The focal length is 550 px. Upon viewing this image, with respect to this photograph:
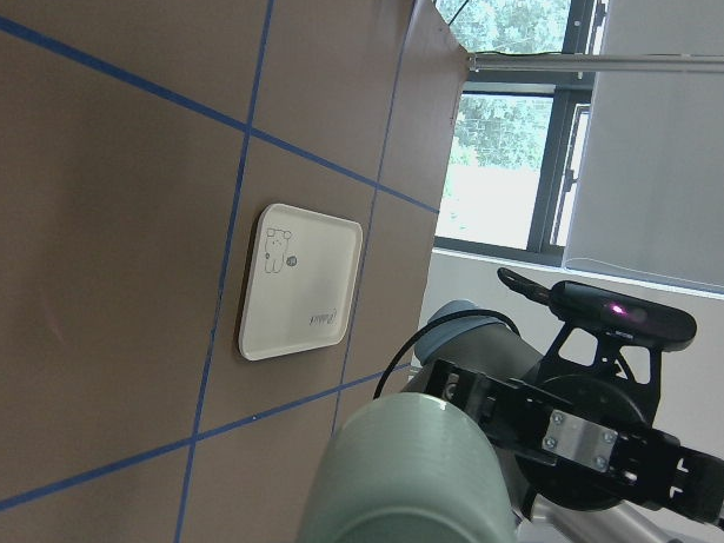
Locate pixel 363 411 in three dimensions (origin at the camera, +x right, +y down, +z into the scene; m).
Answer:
(0.000, 0.048, 0.187)

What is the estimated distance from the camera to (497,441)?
0.937ft

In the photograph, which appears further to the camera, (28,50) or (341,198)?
(341,198)

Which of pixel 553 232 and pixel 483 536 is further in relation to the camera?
pixel 553 232

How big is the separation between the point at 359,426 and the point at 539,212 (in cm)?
244.6

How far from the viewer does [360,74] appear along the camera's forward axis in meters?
0.891

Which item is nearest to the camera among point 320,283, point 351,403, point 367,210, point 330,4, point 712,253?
point 330,4

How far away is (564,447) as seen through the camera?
26.7 centimetres

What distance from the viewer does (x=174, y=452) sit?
0.663 m

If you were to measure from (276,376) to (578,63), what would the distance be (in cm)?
94.9

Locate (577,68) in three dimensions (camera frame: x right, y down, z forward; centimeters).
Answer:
(48.2, -45.3, 121.9)

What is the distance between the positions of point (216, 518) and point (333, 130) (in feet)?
1.952

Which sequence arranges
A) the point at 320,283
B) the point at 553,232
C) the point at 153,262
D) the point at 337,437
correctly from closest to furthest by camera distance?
1. the point at 337,437
2. the point at 153,262
3. the point at 320,283
4. the point at 553,232

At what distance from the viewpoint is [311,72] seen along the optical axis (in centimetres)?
77.0

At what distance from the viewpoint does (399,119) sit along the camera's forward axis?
1.057 metres

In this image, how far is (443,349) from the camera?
51.3cm

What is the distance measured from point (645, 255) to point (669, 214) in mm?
169

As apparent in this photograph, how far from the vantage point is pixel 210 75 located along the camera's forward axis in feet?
1.974

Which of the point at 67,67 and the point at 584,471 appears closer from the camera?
the point at 584,471

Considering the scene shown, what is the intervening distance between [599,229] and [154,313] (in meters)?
1.967

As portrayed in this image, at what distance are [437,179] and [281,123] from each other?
64.8cm

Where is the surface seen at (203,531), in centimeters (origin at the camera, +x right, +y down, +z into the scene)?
(-21.6, 35.5, 74.4)

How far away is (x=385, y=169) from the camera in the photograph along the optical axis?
1.046m
